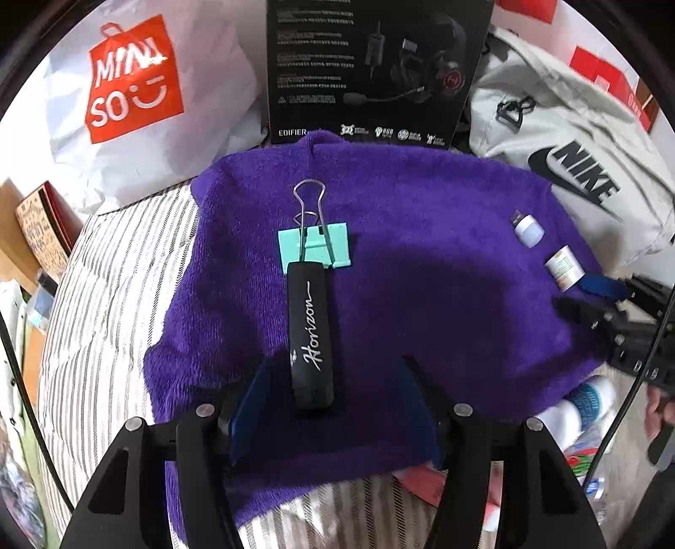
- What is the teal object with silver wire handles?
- It is a binder clip.
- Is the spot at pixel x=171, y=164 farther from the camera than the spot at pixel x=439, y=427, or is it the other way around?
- The spot at pixel x=171, y=164
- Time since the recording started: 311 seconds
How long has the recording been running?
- The recording has been running for 311 seconds.
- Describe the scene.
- A purple cloth lies on striped fabric, with a teal binder clip and a black stick marked Horizon on top of it. Around it are a Miniso bag, a black Edifier box, a pale Nike bag and some small bottles. Black gripper jaws reach in from the bottom edge.
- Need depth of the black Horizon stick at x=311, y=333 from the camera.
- Around 126 millimeters
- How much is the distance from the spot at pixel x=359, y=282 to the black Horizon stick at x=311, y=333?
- Around 48 millimeters
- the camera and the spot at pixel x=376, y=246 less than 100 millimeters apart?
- Nope
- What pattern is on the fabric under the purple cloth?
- Thin grey and white stripes
